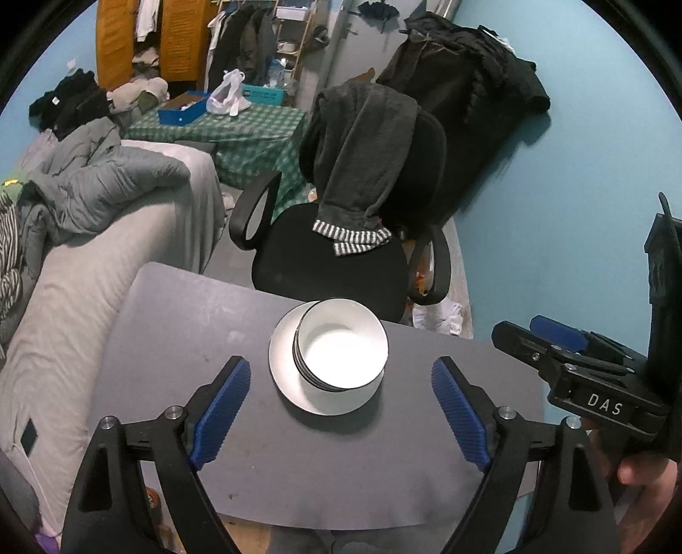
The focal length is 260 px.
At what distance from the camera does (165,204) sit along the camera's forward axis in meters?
0.72

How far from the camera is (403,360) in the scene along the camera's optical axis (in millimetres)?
478

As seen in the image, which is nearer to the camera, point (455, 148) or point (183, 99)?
point (455, 148)

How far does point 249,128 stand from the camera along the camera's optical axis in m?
1.08

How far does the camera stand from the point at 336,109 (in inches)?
21.85

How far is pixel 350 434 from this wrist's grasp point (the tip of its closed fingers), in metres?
0.35

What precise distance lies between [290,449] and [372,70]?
88.89 inches

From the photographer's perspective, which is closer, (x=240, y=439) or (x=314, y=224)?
(x=240, y=439)

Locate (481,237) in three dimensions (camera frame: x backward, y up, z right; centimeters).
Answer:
(-88.6, 19.3, 54.3)

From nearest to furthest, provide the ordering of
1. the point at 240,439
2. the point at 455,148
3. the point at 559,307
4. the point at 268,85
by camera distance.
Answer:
the point at 240,439, the point at 559,307, the point at 455,148, the point at 268,85

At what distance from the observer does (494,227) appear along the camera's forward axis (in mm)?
815

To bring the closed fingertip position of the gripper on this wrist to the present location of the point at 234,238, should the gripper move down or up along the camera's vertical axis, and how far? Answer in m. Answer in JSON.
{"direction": "up", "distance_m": 0.156}

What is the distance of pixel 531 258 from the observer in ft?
2.06

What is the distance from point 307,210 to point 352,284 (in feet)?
0.96

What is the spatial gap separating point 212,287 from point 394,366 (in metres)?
0.38

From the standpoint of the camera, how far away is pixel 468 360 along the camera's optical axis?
1.675ft

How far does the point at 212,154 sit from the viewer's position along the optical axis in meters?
1.12

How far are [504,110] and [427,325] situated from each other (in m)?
0.83

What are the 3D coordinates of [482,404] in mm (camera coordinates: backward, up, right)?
(-82, -45, 55)

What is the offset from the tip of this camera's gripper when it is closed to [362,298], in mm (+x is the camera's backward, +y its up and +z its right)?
(-625, 0, 65)

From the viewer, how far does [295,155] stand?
1215 mm

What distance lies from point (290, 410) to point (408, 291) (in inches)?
21.15

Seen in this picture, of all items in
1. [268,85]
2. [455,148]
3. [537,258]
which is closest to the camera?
[537,258]

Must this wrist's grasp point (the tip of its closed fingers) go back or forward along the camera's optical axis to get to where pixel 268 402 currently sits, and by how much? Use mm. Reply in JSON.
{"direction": "forward", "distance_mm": 263}

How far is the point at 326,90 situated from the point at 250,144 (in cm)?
73.1

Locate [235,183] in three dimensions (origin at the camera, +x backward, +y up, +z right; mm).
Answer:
(-1298, 587, -593)
